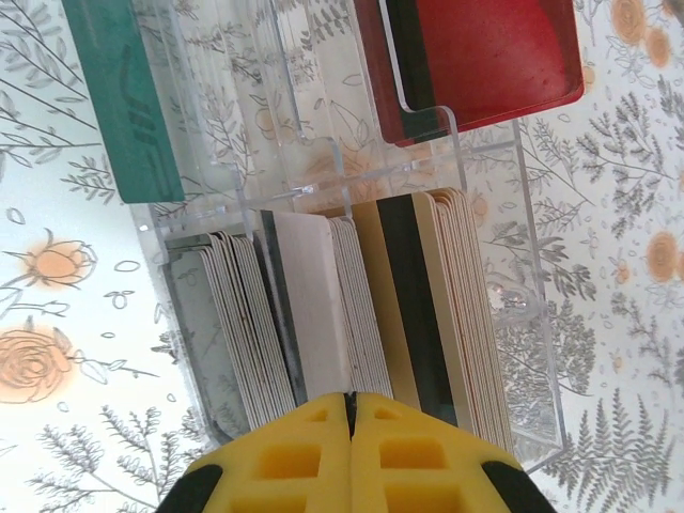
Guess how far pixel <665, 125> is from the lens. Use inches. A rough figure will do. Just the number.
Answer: 13
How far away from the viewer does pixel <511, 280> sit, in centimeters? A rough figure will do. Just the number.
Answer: 25
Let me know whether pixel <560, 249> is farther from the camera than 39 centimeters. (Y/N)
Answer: N
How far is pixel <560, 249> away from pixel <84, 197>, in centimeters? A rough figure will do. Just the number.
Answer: 27
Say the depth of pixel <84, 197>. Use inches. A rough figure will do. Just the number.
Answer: 6
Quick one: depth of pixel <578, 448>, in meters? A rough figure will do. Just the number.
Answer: 0.29
